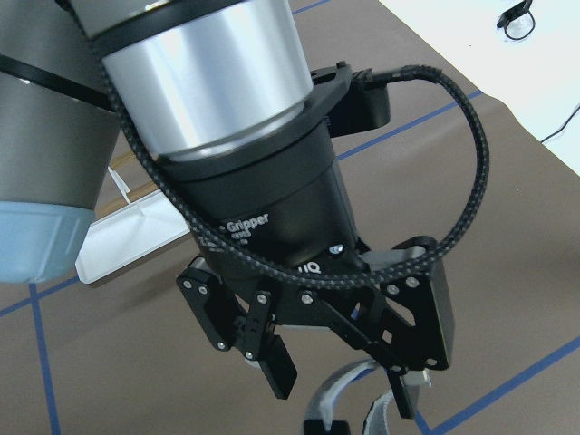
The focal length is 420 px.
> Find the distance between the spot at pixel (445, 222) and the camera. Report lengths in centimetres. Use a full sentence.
The distance from the camera to the spot at pixel (445, 222) comes out to 61.1 cm.
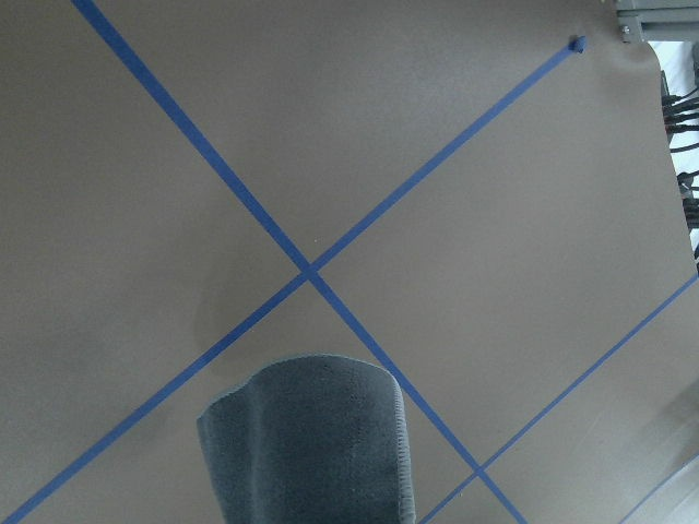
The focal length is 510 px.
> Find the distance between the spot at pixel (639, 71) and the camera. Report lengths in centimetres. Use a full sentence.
The distance from the camera to the spot at pixel (639, 71) comes out to 51.6 cm.
